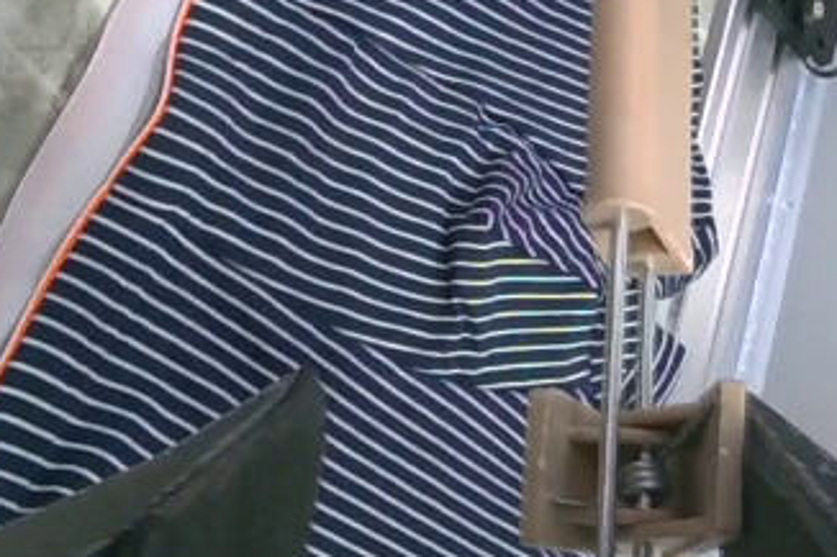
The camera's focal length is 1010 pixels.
If a torch held at the camera lights two identical objects, which ends up lit more weakly, the end clip at (635,476) or the underwear at (332,127)?
The underwear
Starting at the camera, which would the arm touch after the shorter straight move, the end clip at (635,476) or the underwear at (332,127)?
The end clip
Suppose the end clip at (635,476) leans over sideways onto the underwear at (332,127). Which side of the end clip at (635,476) should be propped, right or left, camera's view?
Left
